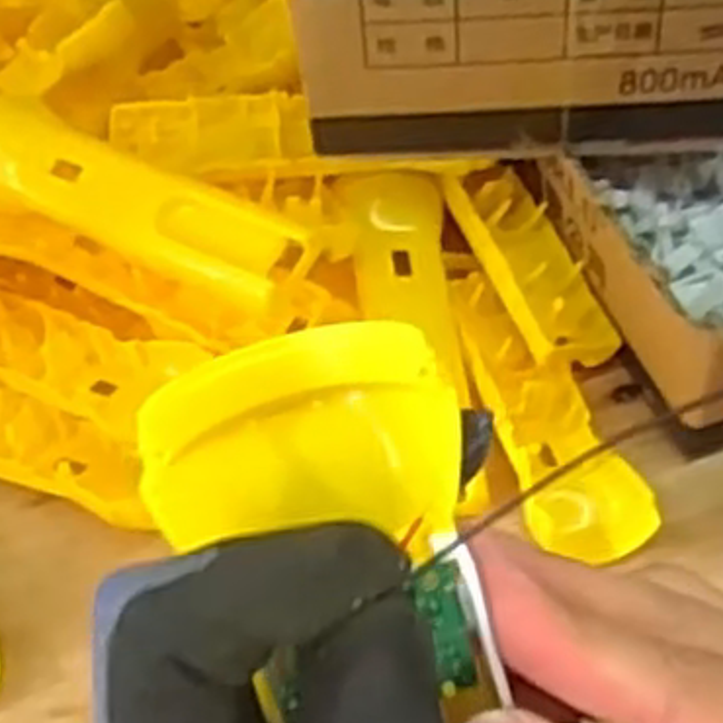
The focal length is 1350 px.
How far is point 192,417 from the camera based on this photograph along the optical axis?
0.223 metres

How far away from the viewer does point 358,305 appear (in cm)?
57.0

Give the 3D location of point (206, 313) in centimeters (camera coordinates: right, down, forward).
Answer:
(-6.2, -1.9, 54.5)

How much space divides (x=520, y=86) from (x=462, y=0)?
0.155 feet

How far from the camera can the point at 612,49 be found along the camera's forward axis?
0.504 metres

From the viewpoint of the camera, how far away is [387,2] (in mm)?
490

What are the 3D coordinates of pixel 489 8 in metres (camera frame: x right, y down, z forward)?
(0.047, -0.129, 0.491)

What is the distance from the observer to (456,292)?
584 mm

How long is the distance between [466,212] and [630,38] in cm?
11.6

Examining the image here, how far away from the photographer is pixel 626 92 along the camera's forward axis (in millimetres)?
521

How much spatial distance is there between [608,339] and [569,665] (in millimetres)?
354

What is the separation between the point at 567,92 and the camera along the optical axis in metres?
0.521

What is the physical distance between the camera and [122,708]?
20.5cm

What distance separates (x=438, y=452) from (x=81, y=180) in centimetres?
36.6

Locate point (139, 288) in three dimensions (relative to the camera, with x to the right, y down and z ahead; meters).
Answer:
(-0.091, -0.030, 0.561)

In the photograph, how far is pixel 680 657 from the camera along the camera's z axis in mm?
219
